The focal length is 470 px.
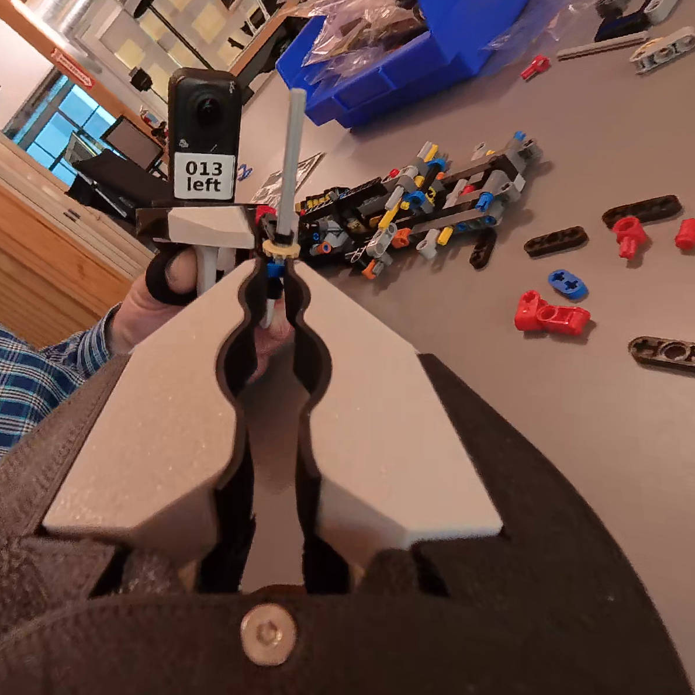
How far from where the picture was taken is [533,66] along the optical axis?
0.302m

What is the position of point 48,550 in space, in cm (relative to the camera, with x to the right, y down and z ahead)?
(-3.9, 2.6, 5.7)

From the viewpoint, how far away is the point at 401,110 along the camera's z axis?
0.435 metres

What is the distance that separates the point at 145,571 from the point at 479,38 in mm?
409

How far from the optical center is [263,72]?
177.7 cm

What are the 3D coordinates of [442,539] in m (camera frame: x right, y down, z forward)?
(0.011, 0.025, 0.068)

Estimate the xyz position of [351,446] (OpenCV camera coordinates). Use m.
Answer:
(-0.001, 0.015, 0.078)

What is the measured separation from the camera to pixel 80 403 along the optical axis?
7.7 centimetres

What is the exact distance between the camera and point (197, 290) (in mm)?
221

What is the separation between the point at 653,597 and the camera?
128 millimetres

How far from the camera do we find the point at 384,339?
10.1 cm

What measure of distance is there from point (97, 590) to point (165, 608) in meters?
0.011

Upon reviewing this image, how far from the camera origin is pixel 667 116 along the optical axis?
0.213 meters

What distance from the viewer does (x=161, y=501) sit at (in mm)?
65
